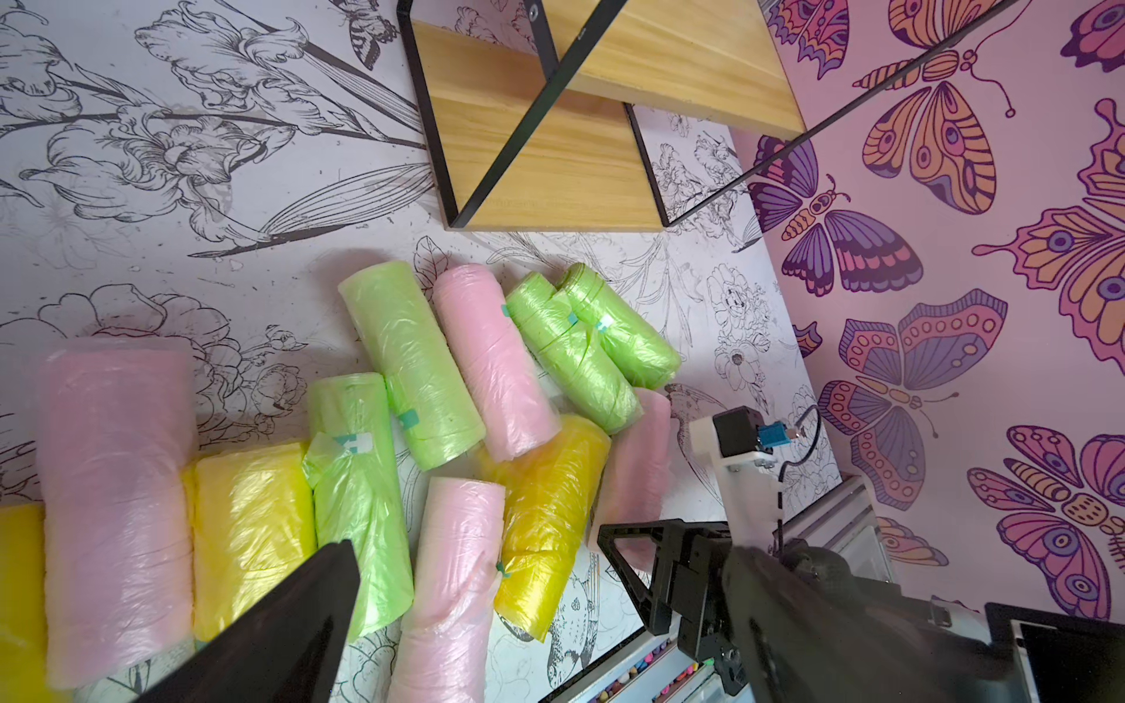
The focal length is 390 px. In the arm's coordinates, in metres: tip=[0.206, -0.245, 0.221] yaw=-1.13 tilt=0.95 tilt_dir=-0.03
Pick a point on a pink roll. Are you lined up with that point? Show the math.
Pink roll: at (115, 445)
Where the gripper would land if lowered vertically: (393, 526)
Error right in the image ~ -0.126 m
Error up in the image ~ 0.036 m
Image right, in the arm's axes = (cos(yaw), sin(yaw)) = (cos(-1.13), sin(-1.13)) = (0.427, -0.904)
Image up, in the arm's axes = (-sin(yaw), cos(yaw)) = (0.904, 0.427)
Move = error right * image right + error up * image up = -0.126 * (0.427, -0.904) + 0.036 * (0.904, 0.427) = (-0.021, 0.129) m
Goal = tip + move = (0.206, -0.245) + (-0.021, 0.129) = (0.185, -0.116) m
Distance to move = sqrt((-0.021)**2 + 0.129**2) = 0.131 m
Lined up (within 0.02 m)? 0.131 >= 0.02, so no
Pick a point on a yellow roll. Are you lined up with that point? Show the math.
Yellow roll: at (552, 477)
Where the gripper would land if lowered vertically: (393, 526)
Error right in the image ~ 0.109 m
Error up in the image ~ 0.027 m
Image right, in the arm's axes = (cos(yaw), sin(yaw)) = (cos(-1.13), sin(-1.13)) = (0.427, -0.904)
Image up, in the arm's axes = (-sin(yaw), cos(yaw)) = (0.904, 0.427)
Move = error right * image right + error up * image up = 0.109 * (0.427, -0.904) + 0.027 * (0.904, 0.427) = (0.071, -0.087) m
Goal = tip + move = (0.206, -0.245) + (0.071, -0.087) = (0.277, -0.332) m
Distance to move = sqrt(0.071**2 + (-0.087)**2) = 0.112 m
Lined up (within 0.02 m)? 0.112 >= 0.02, so no
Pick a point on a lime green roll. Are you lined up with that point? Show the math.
Lime green roll: at (564, 343)
Where the gripper would land if lowered vertically: (393, 526)
Error right in the image ~ 0.118 m
Error up in the image ~ 0.126 m
Image right, in the arm's axes = (cos(yaw), sin(yaw)) = (cos(-1.13), sin(-1.13)) = (0.427, -0.904)
Image up, in the arm's axes = (-sin(yaw), cos(yaw)) = (0.904, 0.427)
Move = error right * image right + error up * image up = 0.118 * (0.427, -0.904) + 0.126 * (0.904, 0.427) = (0.164, -0.053) m
Goal = tip + move = (0.206, -0.245) + (0.164, -0.053) = (0.370, -0.298) m
Distance to move = sqrt(0.164**2 + (-0.053)**2) = 0.172 m
Lined up (within 0.02 m)? 0.172 >= 0.02, so no
